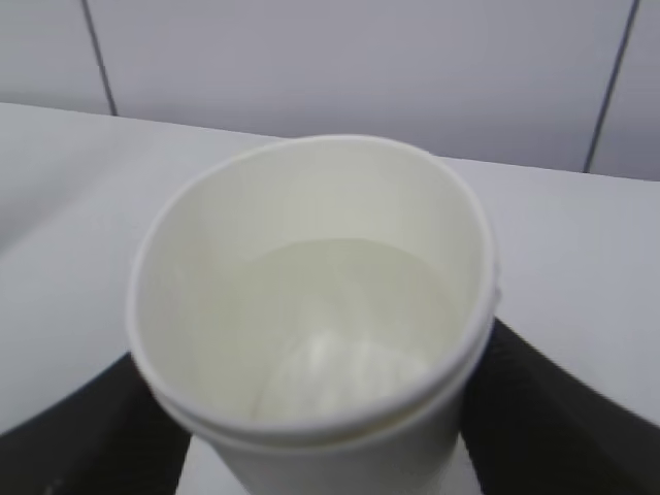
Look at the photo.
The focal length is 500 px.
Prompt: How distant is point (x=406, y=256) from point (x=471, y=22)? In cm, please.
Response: About 26.7 centimetres.

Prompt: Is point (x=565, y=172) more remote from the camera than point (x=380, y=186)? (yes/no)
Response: Yes.

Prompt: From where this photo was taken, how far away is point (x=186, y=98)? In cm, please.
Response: About 43.6 centimetres.

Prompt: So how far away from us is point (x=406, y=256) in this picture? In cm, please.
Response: About 12.8 centimetres.

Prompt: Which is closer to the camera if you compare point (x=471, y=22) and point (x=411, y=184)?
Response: Point (x=411, y=184).

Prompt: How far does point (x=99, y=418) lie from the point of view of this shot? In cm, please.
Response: About 7.5 centimetres.

